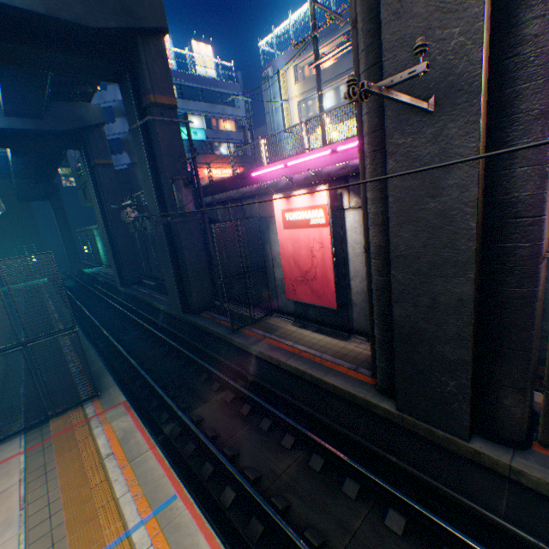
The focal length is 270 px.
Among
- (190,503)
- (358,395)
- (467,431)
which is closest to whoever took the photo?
(190,503)

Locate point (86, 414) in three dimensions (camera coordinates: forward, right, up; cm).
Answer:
(824, -565, -421)

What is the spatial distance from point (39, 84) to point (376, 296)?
71.1 feet

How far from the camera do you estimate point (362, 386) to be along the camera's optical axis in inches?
307

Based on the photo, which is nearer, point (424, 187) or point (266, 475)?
point (424, 187)

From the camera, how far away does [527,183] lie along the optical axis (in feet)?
14.3

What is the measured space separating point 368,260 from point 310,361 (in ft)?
13.6

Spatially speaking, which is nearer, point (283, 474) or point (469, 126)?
point (469, 126)

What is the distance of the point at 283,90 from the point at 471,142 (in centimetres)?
2616

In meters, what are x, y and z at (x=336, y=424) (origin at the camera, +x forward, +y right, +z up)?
(7.83, 1.77, -4.27)

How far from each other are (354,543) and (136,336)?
1532cm

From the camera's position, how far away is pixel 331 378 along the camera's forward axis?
8.33 m

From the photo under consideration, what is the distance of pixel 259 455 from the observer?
24.5 ft

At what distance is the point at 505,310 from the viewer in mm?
4965

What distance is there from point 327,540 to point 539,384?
16.7 ft

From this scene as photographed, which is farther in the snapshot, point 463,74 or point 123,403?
point 123,403

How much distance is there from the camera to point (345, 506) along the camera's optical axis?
5.96m

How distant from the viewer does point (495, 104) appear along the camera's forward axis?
436cm

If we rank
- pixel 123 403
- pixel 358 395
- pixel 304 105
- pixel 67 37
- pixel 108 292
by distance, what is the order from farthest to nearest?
pixel 108 292 → pixel 304 105 → pixel 67 37 → pixel 123 403 → pixel 358 395

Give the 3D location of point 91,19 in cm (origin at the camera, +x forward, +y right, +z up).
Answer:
(1083, -722, 1007)

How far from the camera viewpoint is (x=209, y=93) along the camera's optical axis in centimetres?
3488

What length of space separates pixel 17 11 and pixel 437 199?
15.0 metres

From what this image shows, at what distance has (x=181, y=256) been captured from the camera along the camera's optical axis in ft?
49.2
